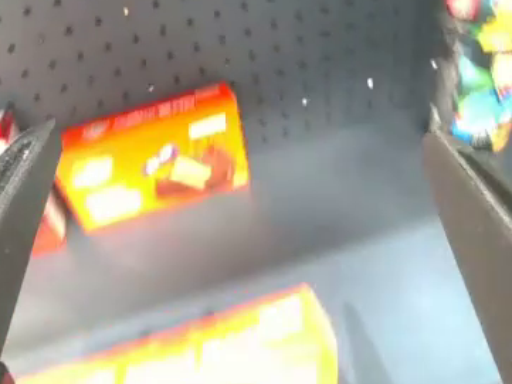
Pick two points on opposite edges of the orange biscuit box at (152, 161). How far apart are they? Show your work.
True span ≈ 10.0 cm
Edges: (137, 109), (166, 207)
Apparent span = √((166 − 137)² + (207 − 109)²) = 102 px
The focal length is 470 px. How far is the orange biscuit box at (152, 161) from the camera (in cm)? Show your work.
Depth = focal length × true span / apparent span = 470 × 10.0 / 102 = 46.1 cm
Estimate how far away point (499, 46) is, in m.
0.37
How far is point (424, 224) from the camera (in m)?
0.41
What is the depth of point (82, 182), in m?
0.42
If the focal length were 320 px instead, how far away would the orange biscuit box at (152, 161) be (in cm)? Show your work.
Depth = focal length × true span / apparent span = 320 × 10.0 / 102 = 31.4 cm
